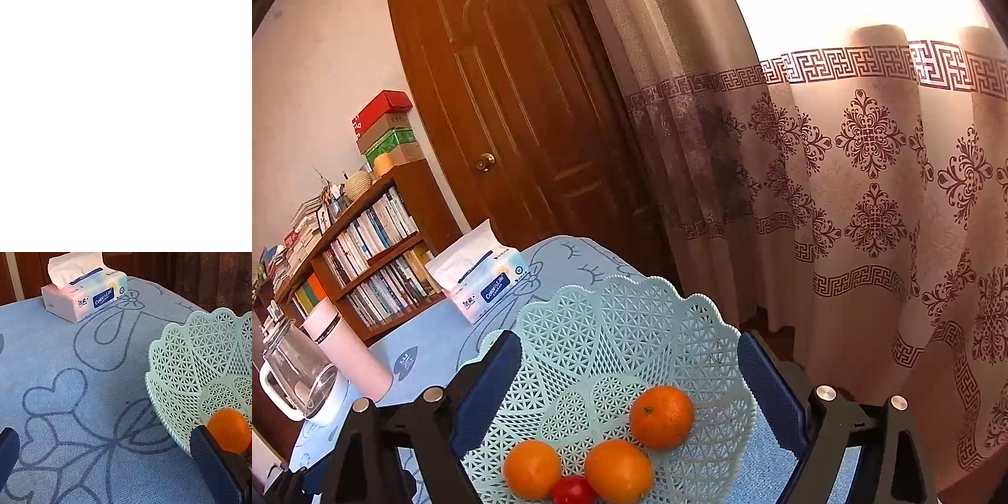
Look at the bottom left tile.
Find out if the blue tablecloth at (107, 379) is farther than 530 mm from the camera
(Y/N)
N

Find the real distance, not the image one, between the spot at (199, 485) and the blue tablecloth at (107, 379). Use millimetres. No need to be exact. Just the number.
151

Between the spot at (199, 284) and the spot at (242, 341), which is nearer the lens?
spot at (242, 341)

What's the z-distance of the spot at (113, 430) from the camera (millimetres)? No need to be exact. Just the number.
216

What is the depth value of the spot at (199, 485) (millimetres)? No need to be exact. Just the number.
172

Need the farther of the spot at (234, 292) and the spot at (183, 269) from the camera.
spot at (183, 269)

